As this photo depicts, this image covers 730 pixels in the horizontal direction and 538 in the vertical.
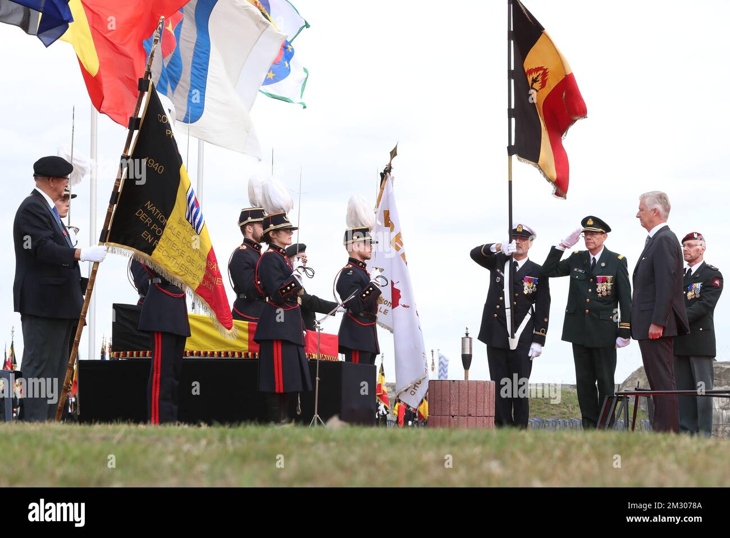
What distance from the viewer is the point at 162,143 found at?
1623 cm

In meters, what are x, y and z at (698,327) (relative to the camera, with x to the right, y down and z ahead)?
(3.68, 0.65, 19.80)

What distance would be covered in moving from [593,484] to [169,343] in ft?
28.6

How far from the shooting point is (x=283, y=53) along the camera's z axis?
106 feet

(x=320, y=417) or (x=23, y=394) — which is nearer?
(x=23, y=394)

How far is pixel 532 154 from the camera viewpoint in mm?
21484

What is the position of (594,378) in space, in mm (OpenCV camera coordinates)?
(2559, 1222, 19984)

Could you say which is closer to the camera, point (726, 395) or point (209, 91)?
point (726, 395)

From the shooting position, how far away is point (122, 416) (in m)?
18.3

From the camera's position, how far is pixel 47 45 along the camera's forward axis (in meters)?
18.6

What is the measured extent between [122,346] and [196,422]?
1.09m

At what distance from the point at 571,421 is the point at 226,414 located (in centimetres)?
1652

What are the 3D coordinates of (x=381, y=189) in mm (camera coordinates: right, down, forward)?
(215, -1031, 23297)

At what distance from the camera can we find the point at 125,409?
18.4m

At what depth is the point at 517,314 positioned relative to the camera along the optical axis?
2075 cm

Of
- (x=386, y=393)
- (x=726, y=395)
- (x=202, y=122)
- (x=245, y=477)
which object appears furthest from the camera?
(x=386, y=393)

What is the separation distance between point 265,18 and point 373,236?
468 centimetres

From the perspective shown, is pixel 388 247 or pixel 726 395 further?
pixel 388 247

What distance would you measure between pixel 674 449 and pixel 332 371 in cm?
932

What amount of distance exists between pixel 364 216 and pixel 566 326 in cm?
260

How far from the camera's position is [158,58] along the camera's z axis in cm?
2289

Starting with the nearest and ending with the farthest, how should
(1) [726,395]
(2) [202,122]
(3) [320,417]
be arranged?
(1) [726,395] → (3) [320,417] → (2) [202,122]

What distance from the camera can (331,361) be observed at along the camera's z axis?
18750 millimetres
